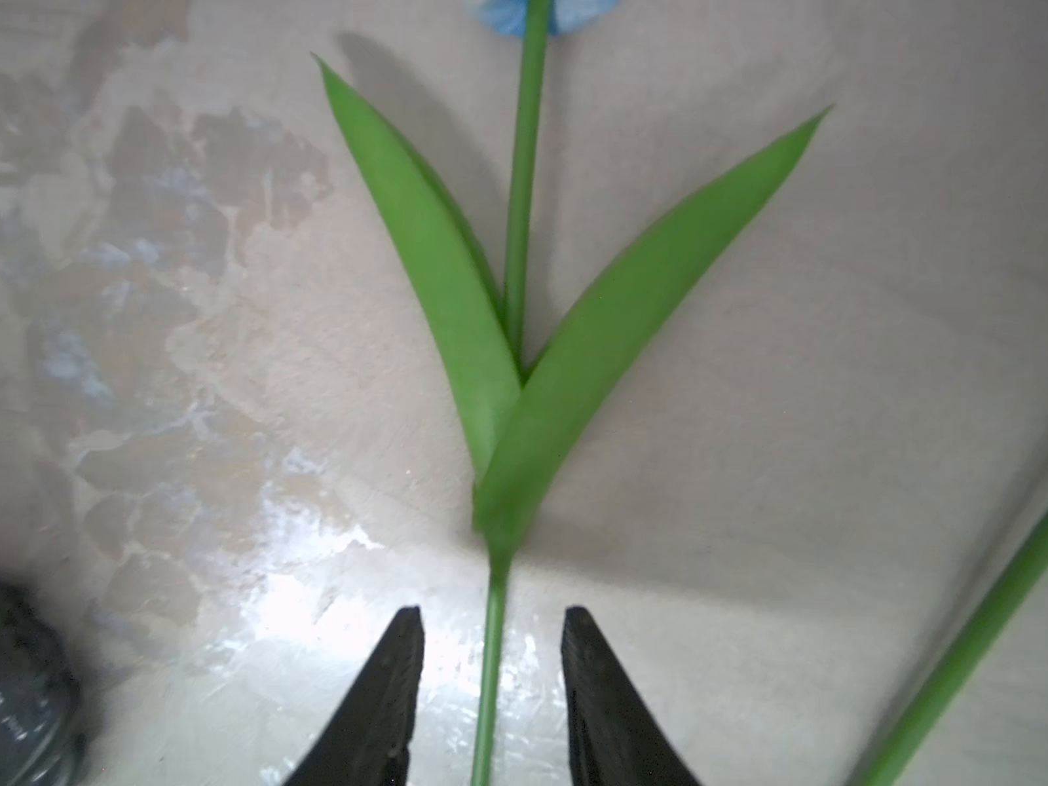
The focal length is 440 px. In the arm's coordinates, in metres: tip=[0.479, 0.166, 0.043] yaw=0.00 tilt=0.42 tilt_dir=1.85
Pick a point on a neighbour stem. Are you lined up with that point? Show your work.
Neighbour stem: pixel (995, 612)
Where the gripper would land: (498, 590)
Error right in the picture ≈ 0.115 m
Error up in the picture ≈ 0.002 m
Picture right, in the arm's axes = (cos(yaw), sin(yaw)) = (cos(0.00), sin(0.00)) = (1.000, 0.000)
Picture up, in the arm's axes = (-sin(yaw), cos(yaw)) = (0.000, 1.000)
Move = error right × picture right + error up × picture up = 0.115 × (1.000, 0.000) + 0.002 × (0.000, 1.000) = (0.115, 0.002) m
Goal = tip + move = (0.479, 0.166) + (0.115, 0.002) = (0.594, 0.168) m
Distance to move = √(0.115² + 0.002²) = 0.115 m
Lined up (within 0.02 m)? 0.115 ≥ 0.02, so no
